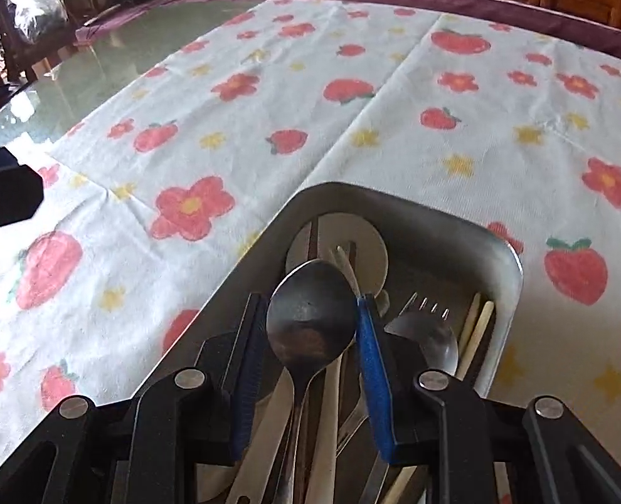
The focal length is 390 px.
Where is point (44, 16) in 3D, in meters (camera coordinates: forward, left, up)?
(1.156, 1.185, 0.994)

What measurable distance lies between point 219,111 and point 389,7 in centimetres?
35.5

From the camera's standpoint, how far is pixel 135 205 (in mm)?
293

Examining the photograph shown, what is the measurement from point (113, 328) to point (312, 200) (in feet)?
0.500

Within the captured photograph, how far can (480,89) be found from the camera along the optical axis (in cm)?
33.8

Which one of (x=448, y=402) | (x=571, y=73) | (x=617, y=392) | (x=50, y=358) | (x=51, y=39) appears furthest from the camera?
(x=51, y=39)

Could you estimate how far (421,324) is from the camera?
177 mm

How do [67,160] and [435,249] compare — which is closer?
[435,249]

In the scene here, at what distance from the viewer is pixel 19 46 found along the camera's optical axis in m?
1.028

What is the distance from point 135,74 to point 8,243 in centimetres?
31.2

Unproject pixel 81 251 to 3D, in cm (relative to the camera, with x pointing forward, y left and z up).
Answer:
(27.0, 18.2, -0.3)

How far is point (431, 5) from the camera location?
2.590 ft

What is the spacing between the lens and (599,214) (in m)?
0.228

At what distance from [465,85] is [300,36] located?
24.6cm

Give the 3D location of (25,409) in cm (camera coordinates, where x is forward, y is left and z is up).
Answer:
(19.0, 18.8, -11.1)

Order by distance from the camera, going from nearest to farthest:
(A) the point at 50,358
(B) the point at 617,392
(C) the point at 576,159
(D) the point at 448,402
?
(D) the point at 448,402 < (B) the point at 617,392 < (A) the point at 50,358 < (C) the point at 576,159

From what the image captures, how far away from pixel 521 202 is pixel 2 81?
5.281 ft

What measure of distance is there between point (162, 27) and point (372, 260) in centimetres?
66.4

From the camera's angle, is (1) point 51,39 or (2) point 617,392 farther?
(1) point 51,39

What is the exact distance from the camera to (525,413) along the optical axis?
0.223 feet

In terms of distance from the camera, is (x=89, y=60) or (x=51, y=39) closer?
(x=89, y=60)

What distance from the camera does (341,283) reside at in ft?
0.390

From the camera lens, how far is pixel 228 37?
19.64 inches
